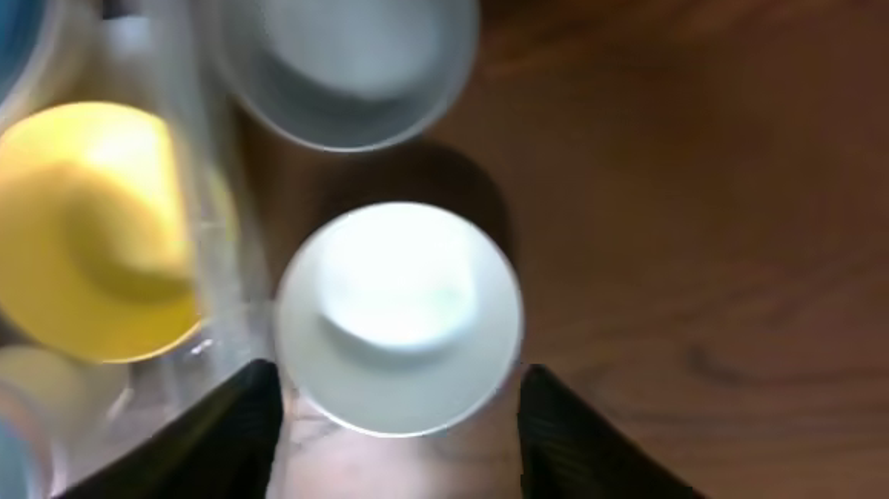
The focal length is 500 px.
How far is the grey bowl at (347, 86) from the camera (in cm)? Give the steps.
Actual span ≈ 14.1 cm
Edges: (215, 49), (476, 49)
Span in the image = 476 - 215 = 261 px
Depth = focal length × actual span / span in the image = 500 × 14.1 / 261 = 27.0 cm
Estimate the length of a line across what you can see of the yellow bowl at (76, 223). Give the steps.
Actual span ≈ 12.0 cm
Edges: (52, 108), (98, 361)
Span in the image = √((98 - 52)² + (361 - 108)²) = 257 px
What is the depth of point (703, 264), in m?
0.295
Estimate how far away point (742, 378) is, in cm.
30.5
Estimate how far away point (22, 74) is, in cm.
18.0
